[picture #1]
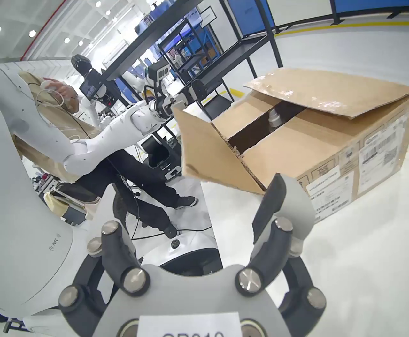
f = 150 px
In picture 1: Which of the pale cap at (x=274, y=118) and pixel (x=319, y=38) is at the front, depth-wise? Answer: The pale cap at (x=274, y=118).
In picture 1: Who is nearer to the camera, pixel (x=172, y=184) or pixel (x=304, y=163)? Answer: Pixel (x=304, y=163).
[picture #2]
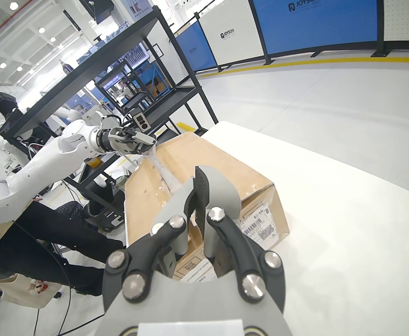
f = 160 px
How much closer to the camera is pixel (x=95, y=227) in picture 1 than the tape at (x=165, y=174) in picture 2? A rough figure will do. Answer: 257 millimetres.
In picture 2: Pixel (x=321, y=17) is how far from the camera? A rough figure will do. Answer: 1640 millimetres.
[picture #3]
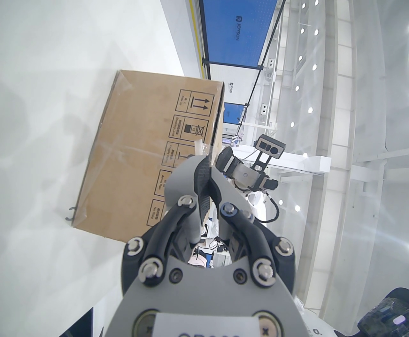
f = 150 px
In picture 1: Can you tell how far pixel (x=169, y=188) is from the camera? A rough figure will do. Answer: 1272 millimetres.
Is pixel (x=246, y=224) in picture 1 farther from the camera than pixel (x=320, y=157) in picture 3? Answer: No.
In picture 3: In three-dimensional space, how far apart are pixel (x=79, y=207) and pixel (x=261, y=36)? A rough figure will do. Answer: 2923 millimetres.
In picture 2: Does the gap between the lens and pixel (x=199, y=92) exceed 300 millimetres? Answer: Yes.
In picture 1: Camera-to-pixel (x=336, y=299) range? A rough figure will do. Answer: 213 millimetres.
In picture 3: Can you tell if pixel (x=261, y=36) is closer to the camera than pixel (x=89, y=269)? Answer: No.
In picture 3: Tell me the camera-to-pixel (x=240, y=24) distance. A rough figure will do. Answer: 2019 millimetres.
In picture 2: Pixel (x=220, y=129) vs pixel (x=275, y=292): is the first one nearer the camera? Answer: No.
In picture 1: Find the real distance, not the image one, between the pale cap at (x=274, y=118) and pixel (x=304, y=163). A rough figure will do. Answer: 179 millimetres.
